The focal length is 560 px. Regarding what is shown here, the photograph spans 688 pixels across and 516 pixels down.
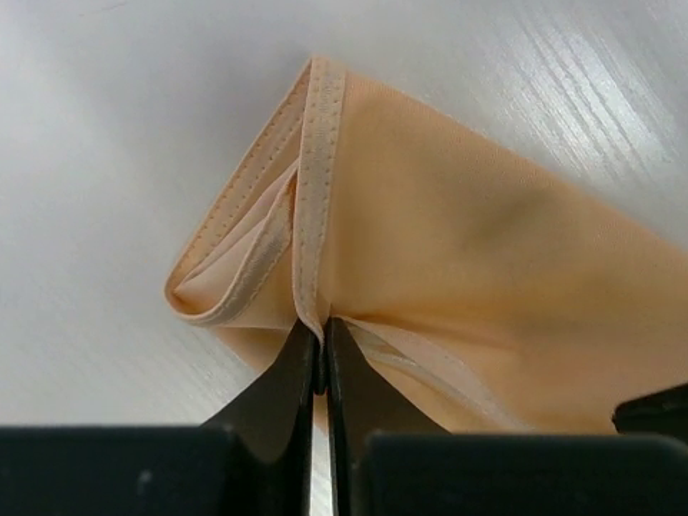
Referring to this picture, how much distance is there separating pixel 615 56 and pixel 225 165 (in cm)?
10.8

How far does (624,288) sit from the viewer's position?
15.2cm

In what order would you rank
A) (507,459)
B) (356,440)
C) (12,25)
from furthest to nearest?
1. (12,25)
2. (356,440)
3. (507,459)

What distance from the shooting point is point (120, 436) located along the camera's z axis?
0.03m

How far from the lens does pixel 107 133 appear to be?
15.0 cm

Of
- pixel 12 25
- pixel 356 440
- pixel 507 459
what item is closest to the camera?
pixel 507 459

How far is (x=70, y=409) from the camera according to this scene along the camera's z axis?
161 millimetres

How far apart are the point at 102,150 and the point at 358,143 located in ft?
0.23

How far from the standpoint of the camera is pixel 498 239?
150 millimetres

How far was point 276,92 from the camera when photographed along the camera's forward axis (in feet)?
0.49

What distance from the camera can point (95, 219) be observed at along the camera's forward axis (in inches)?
6.02

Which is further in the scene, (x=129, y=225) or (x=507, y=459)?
(x=129, y=225)

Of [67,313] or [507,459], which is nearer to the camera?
[507,459]

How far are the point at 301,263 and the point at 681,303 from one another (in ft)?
0.34

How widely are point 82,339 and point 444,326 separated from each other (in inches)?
4.02

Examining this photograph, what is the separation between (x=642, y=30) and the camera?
0.15 m

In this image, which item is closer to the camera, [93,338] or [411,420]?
[411,420]

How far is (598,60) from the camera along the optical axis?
14.9cm

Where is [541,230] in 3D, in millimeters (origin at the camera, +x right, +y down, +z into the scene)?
(52, -7, 150)

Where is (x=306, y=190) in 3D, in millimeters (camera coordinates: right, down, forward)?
(-9, -17, 143)

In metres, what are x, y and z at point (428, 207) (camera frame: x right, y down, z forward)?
(0.022, -0.013, 0.148)

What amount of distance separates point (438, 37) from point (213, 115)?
0.205 feet

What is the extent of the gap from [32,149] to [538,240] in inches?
5.45
